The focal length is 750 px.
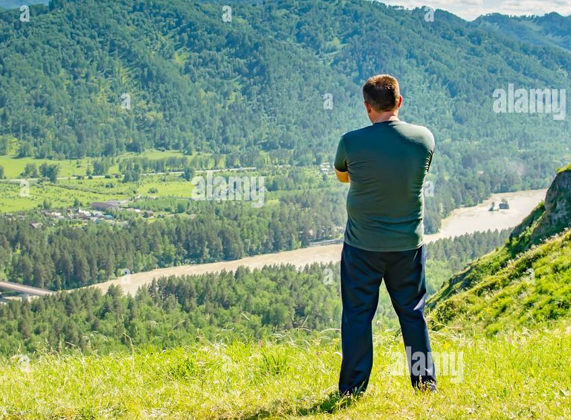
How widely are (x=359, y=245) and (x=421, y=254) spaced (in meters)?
0.69

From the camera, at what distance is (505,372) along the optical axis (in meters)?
8.57

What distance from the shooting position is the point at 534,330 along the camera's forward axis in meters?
13.5

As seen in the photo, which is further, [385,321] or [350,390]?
[385,321]

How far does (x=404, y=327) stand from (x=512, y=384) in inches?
48.8

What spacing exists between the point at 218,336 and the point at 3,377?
3.66m

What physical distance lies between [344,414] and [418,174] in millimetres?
2589

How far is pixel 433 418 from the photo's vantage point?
289 inches

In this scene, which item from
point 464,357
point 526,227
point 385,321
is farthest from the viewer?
point 526,227

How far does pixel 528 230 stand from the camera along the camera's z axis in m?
32.9

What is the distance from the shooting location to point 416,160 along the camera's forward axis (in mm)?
7898

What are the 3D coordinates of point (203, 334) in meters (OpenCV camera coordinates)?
(-1.28, 1.95, 11.66)

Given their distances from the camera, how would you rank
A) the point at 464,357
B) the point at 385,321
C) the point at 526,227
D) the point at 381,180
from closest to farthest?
1. the point at 381,180
2. the point at 464,357
3. the point at 385,321
4. the point at 526,227

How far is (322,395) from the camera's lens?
27.3ft

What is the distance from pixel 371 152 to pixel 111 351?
242 inches

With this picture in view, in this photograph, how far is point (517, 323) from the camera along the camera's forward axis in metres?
16.6

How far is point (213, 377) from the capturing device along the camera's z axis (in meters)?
9.34

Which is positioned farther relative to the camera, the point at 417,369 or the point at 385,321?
the point at 385,321

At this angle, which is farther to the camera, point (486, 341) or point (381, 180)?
point (486, 341)

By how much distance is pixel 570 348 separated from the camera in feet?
30.4

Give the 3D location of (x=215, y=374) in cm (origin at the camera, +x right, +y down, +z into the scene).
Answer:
(-89, 208, 940)

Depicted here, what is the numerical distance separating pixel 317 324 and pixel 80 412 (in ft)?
234

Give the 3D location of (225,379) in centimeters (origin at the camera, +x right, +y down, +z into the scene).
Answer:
(-74, 210, 919)
